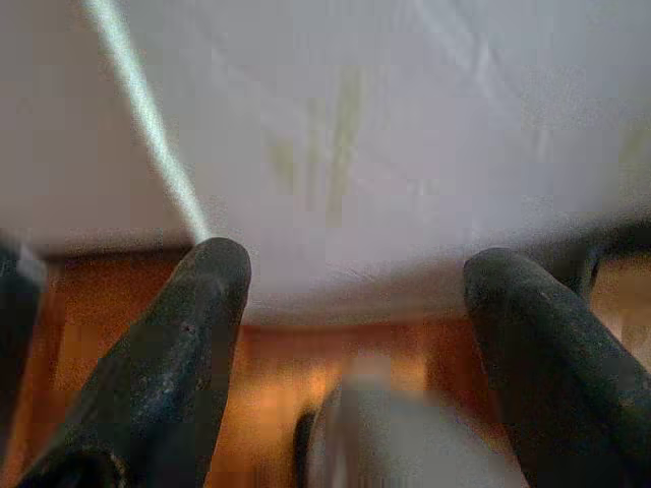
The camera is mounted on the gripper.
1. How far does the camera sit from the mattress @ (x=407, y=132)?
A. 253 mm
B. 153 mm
A. 253 mm
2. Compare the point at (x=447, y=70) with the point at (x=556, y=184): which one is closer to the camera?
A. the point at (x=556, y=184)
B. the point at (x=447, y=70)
B. the point at (x=447, y=70)
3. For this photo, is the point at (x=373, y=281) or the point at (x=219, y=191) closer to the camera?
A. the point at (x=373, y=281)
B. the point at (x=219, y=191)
B. the point at (x=219, y=191)
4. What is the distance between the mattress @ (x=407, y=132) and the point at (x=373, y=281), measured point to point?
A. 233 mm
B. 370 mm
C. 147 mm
A. 233 mm
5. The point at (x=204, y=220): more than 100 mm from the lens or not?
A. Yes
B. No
A. Yes
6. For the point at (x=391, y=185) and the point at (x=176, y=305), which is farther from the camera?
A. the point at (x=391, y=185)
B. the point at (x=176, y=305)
A. the point at (x=391, y=185)
